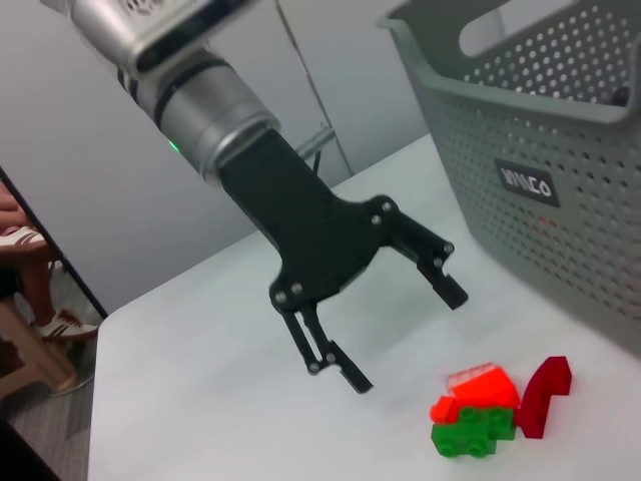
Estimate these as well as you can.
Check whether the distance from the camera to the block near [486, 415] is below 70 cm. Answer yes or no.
Yes

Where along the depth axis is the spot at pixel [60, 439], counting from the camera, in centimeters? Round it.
200 cm

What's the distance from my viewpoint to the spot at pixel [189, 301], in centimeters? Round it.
66 cm

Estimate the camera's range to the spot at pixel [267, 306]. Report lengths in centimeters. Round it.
57 cm

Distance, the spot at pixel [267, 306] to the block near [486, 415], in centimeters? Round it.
28 cm

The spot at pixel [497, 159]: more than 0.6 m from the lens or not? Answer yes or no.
No

